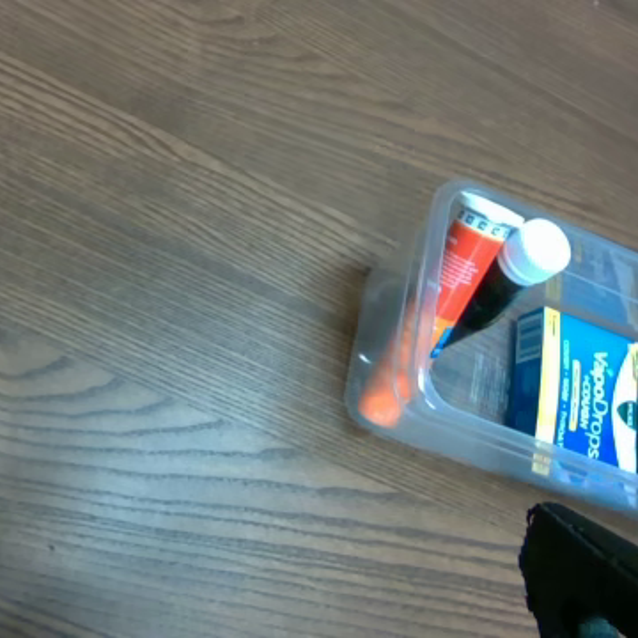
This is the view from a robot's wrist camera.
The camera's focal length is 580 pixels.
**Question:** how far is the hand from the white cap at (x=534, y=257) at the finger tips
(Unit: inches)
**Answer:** 10.0 in

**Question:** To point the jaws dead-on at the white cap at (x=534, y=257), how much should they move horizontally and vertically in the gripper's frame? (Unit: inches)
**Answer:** 5.8 in right and 1.1 in down

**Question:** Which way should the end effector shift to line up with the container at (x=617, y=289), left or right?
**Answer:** right

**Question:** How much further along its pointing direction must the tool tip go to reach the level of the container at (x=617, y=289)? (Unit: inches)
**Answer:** 10.3 in

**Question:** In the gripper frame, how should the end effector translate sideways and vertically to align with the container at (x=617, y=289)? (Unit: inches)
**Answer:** 9.2 in right and 2.7 in down

